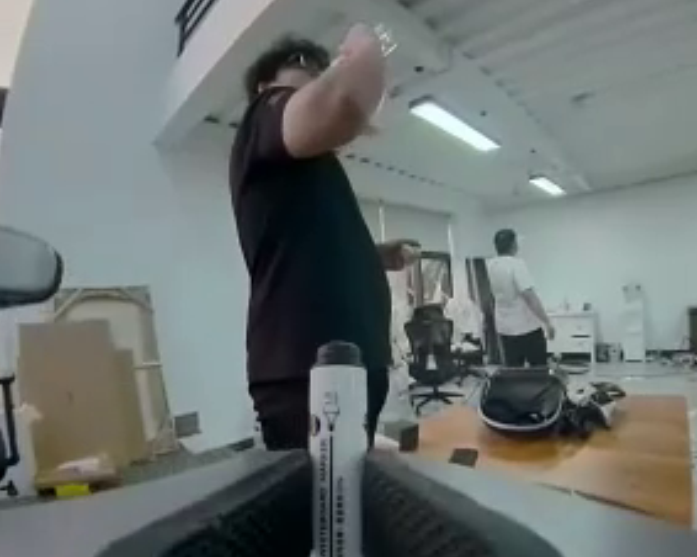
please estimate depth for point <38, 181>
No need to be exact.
217 cm
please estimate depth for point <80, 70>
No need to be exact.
232 cm
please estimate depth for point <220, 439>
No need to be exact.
295 cm
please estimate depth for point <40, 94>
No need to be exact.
214 cm
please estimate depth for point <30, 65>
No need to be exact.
206 cm
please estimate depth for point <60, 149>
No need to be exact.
227 cm
